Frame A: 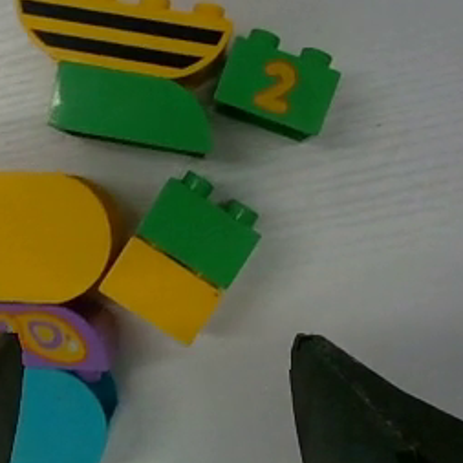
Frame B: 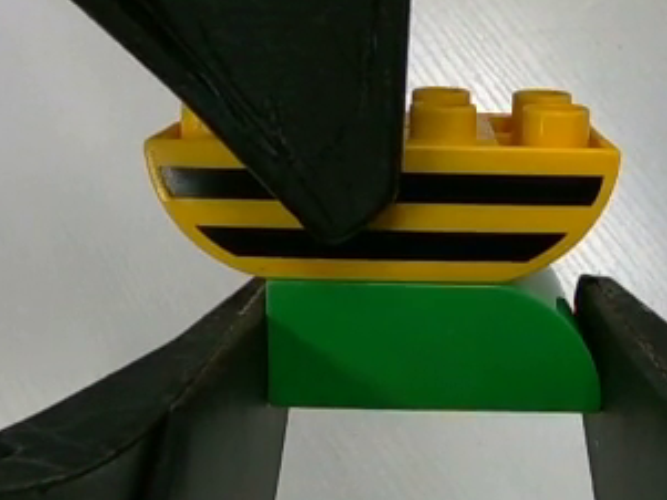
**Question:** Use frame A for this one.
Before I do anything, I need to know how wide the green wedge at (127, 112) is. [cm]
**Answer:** About 1.9 cm, judging by the image.

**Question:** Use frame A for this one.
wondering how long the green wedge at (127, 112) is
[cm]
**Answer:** I make the green wedge at (127, 112) about 4.4 cm.

